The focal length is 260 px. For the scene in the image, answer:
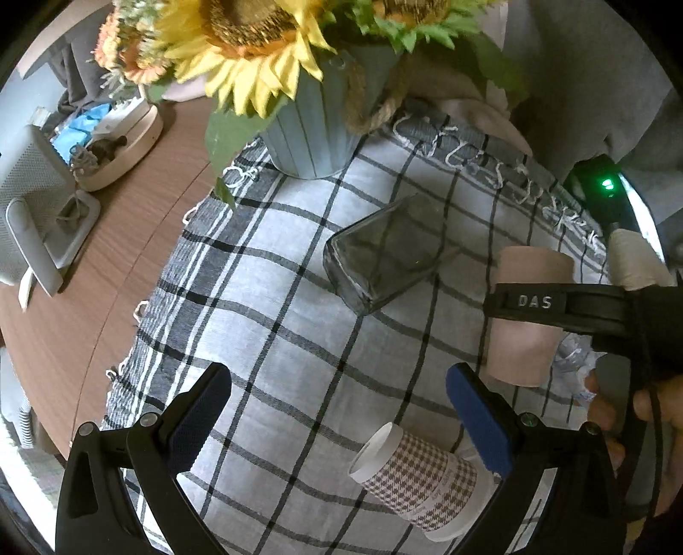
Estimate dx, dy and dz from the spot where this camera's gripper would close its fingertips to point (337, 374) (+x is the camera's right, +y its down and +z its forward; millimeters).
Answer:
(-1, 32, 70)

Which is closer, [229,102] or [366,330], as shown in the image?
[229,102]

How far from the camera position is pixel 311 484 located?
0.169m

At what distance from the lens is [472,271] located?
0.242 meters

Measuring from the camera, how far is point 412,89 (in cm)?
24.8

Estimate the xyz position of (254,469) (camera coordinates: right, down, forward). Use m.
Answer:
(-0.068, 0.146, 0.169)

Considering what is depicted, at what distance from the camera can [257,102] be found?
0.295 feet

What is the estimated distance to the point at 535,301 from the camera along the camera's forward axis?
0.362ft

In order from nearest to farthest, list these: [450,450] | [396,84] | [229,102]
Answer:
1. [229,102]
2. [396,84]
3. [450,450]

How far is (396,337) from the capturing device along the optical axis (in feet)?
0.705

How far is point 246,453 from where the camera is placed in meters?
0.173

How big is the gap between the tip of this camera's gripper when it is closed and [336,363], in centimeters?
7.7

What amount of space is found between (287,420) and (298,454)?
30 millimetres

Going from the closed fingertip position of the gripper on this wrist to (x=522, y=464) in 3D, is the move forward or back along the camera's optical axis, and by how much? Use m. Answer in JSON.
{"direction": "back", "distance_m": 0.086}

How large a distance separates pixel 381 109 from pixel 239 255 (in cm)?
18.2

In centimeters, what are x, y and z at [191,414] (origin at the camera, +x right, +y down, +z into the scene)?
(-5.0, 4.2, 7.1)

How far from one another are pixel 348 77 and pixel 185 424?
0.660ft

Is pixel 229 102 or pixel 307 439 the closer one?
pixel 229 102

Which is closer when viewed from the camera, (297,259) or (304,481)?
(304,481)

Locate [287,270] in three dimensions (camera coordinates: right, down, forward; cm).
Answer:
(-4.4, -1.7, 22.4)

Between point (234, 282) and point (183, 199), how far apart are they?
0.438ft

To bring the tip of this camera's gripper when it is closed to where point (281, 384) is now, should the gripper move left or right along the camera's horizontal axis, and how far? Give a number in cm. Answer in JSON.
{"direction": "left", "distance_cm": 4.5}

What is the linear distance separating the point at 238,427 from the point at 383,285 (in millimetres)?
160

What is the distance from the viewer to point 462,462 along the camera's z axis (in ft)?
0.470

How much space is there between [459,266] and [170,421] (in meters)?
0.259

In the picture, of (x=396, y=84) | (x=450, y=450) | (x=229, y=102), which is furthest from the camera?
(x=450, y=450)

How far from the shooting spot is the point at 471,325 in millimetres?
224
